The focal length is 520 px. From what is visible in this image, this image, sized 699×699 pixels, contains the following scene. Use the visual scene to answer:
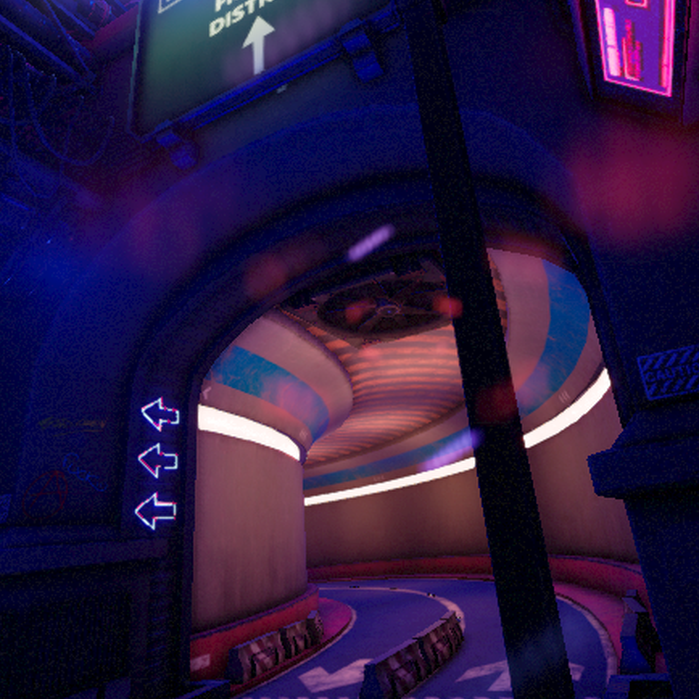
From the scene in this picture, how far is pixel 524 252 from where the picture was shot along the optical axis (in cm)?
1300

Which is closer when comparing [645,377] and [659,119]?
[645,377]

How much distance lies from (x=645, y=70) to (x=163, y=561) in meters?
16.2

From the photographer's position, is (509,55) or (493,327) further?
(509,55)

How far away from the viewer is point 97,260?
1384 centimetres

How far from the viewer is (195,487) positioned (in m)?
18.1

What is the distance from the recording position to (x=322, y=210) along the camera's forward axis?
1378 centimetres

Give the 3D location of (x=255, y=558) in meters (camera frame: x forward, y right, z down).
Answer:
(20.42, -3.45, 7.90)

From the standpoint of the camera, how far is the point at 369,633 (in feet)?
68.6

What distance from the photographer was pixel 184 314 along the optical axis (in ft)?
51.9

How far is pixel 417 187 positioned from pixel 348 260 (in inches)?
151

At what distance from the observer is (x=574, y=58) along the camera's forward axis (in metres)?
8.25

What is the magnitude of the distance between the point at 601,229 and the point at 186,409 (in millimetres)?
14007

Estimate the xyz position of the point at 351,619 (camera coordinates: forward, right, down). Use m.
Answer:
(25.44, 0.28, 12.97)

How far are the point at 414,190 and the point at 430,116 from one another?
10.1 meters

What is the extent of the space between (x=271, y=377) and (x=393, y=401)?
15.6 meters

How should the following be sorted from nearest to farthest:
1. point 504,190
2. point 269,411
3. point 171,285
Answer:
point 504,190 < point 171,285 < point 269,411

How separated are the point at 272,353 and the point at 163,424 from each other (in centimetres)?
510

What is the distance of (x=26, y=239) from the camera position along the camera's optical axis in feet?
44.5

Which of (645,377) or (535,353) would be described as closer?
(645,377)

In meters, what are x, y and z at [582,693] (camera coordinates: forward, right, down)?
(10.55, 4.91, 7.19)

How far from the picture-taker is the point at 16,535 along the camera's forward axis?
12394 millimetres

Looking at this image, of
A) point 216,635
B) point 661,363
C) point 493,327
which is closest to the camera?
point 493,327
